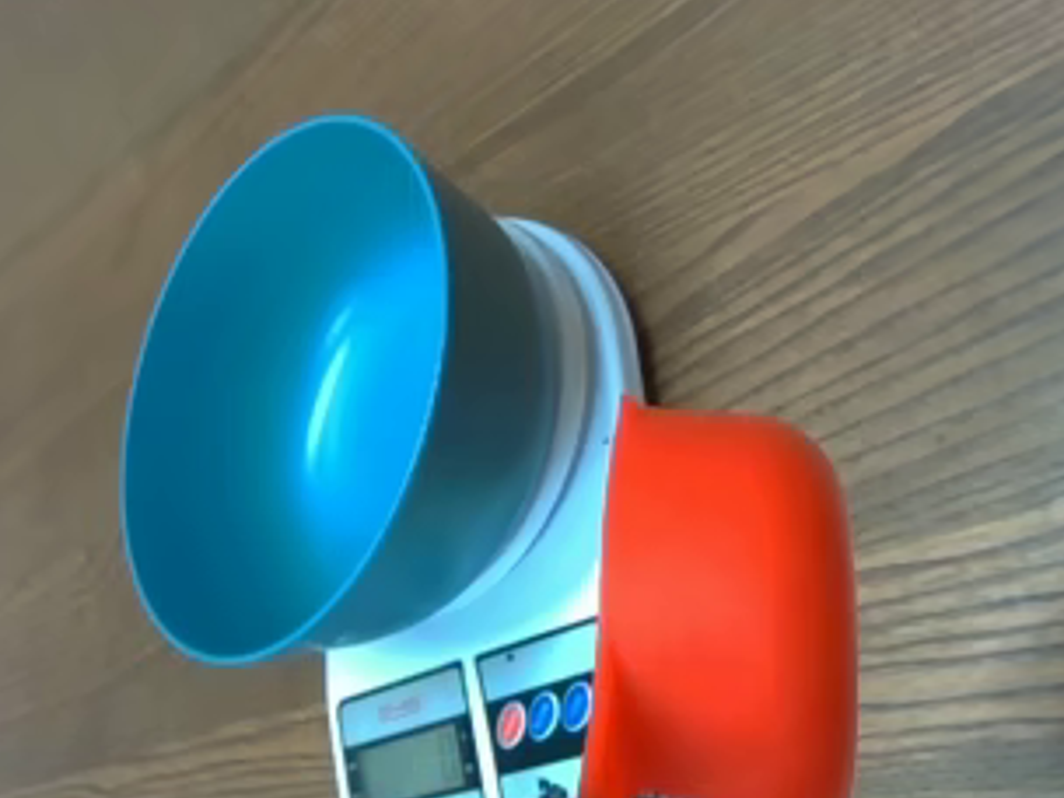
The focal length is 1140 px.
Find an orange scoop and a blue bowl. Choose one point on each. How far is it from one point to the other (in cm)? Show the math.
Orange scoop: at (726, 582), depth ≈ 12.6 cm
Blue bowl: at (337, 425), depth ≈ 41.6 cm
Gap in the image plane ≈ 11.9 cm
Depth gap = 41.6 - 12.6 = 29.0 cm
Straight-line distance = √(gap in the image plane² + depth gap²) = √(11.9² + 29.0²) = 31.3 cm
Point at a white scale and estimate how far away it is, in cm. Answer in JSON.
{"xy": [463, 698], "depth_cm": 37.5}
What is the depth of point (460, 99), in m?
0.49
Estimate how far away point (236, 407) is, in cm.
41.1
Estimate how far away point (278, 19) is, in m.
0.61
